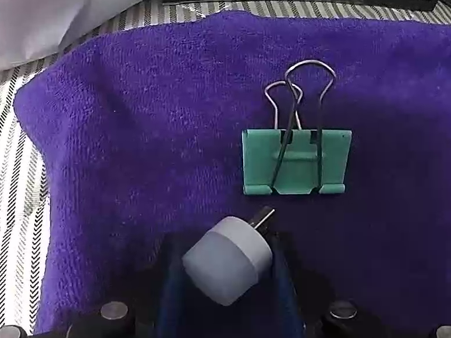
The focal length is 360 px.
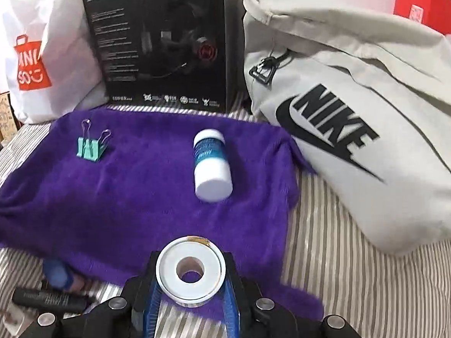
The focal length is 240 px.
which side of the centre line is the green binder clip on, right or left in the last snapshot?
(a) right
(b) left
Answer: b
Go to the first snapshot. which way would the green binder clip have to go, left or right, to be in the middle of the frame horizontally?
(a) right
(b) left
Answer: b
